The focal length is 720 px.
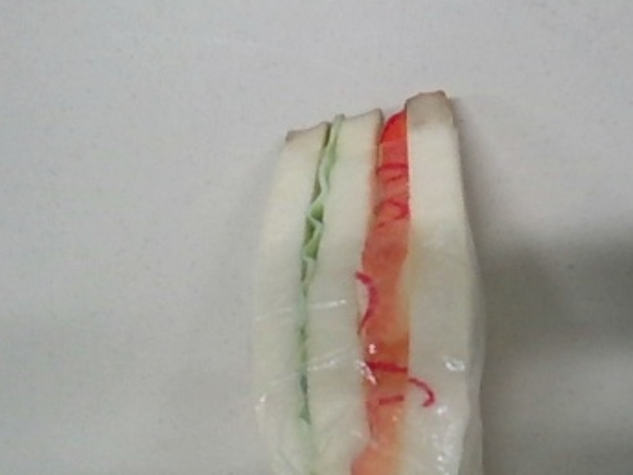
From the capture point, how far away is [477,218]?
198 millimetres

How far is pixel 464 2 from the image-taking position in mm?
191

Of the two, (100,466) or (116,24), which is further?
(100,466)

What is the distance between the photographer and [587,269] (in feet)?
0.63

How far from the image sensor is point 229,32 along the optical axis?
0.684 feet

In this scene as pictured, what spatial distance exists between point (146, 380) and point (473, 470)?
0.11 m

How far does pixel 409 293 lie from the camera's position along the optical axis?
141 mm

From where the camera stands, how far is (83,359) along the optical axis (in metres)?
0.23

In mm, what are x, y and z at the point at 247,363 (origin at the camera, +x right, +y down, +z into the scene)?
(-21, 39, 221)

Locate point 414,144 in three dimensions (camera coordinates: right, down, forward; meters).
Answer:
(0.023, -0.021, 0.166)

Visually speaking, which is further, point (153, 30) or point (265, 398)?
point (153, 30)

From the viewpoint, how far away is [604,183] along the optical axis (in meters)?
0.19

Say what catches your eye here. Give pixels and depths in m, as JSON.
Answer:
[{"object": "sandwich", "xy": [370, 339], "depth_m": 0.138}]

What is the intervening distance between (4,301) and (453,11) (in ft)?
0.53

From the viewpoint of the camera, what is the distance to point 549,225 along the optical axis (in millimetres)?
193

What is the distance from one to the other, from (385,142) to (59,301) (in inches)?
4.78

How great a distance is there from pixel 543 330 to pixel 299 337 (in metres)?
0.09

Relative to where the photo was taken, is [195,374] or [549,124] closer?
[549,124]
